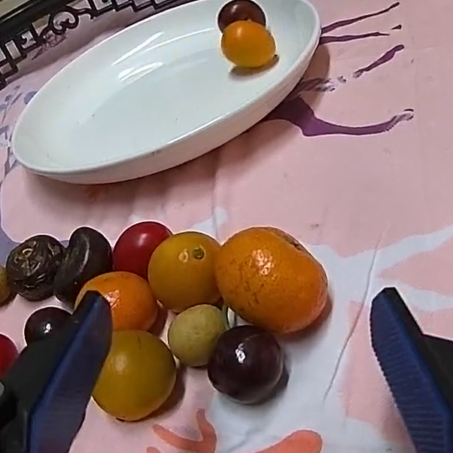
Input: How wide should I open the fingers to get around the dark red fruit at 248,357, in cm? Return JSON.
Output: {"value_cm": 2.6}
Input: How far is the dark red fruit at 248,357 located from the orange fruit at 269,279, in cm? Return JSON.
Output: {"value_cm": 2.9}
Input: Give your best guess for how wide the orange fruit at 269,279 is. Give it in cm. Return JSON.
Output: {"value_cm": 4.5}
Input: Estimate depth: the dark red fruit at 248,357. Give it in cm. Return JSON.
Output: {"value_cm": 15.3}
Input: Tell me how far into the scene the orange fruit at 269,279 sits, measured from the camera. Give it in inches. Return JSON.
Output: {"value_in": 6.3}
